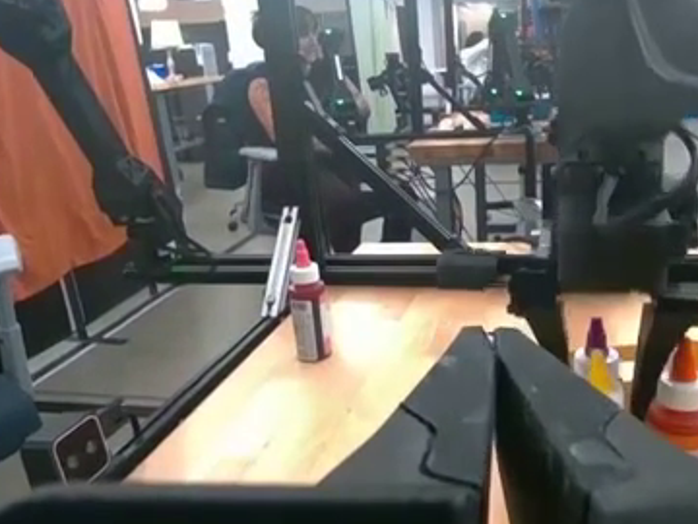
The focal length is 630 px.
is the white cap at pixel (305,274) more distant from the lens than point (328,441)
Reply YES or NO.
YES
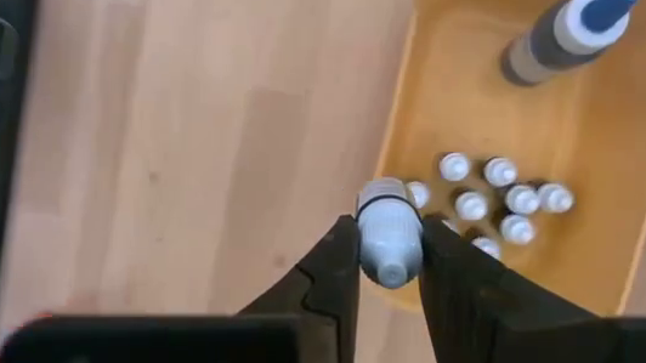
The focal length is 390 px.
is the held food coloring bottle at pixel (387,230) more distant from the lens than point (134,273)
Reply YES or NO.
NO
